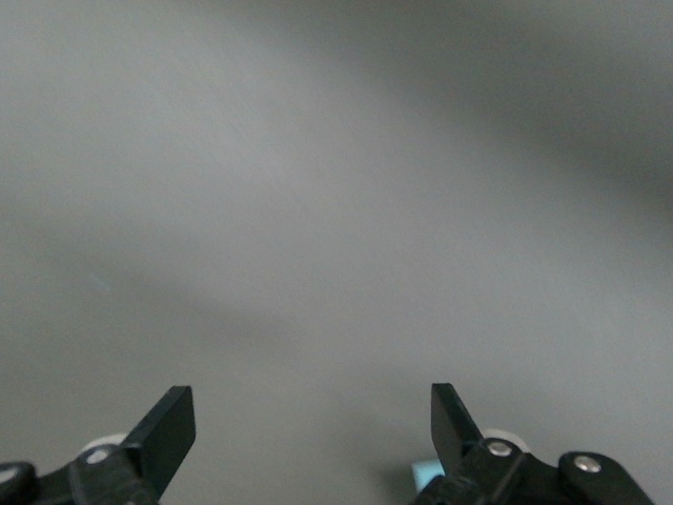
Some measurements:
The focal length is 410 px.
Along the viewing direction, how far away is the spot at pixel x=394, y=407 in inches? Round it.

approximately 13 in

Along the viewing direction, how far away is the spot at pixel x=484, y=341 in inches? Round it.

approximately 13 in

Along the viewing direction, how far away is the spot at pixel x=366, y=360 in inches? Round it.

approximately 13 in

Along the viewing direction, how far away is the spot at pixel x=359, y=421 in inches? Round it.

approximately 13 in

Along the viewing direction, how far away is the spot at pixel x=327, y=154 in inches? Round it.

approximately 13 in

